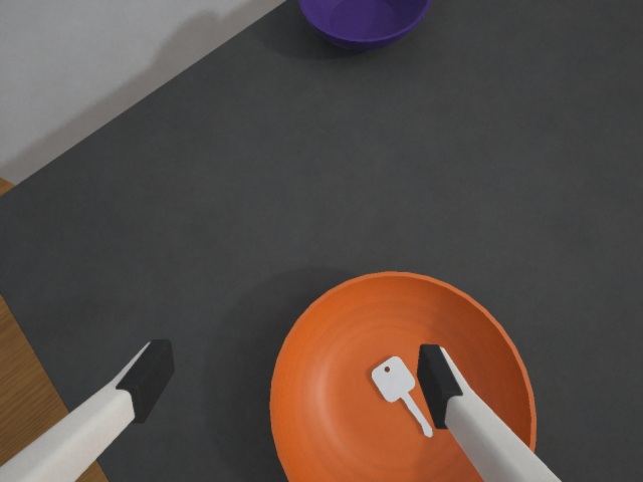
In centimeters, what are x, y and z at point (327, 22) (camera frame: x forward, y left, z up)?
(36.0, -0.6, 21.8)

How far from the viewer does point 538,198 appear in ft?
0.983

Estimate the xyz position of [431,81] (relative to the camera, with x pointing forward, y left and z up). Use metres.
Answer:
(0.340, -0.104, 0.150)

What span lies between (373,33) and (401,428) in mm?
350

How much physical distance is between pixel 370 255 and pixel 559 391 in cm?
16.4

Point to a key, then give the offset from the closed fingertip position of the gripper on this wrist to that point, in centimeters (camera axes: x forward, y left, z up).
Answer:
(399,387), offset (11.4, -6.5, -5.7)

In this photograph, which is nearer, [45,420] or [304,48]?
[304,48]

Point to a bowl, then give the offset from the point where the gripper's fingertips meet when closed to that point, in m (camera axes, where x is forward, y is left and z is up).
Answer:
(346, 401), offset (0.116, -0.028, -0.068)

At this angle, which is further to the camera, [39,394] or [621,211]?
[39,394]

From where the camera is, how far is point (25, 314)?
0.950 ft

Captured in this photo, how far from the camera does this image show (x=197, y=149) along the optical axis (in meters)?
0.329

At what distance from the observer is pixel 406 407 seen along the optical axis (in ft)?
0.829

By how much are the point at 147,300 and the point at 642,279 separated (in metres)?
0.385

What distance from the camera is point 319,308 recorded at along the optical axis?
0.247 m

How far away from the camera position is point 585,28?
1.150 ft

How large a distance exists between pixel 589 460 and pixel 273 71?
40.1 centimetres

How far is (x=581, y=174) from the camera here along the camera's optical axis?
304 mm

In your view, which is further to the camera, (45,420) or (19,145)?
(45,420)

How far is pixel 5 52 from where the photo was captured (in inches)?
15.25
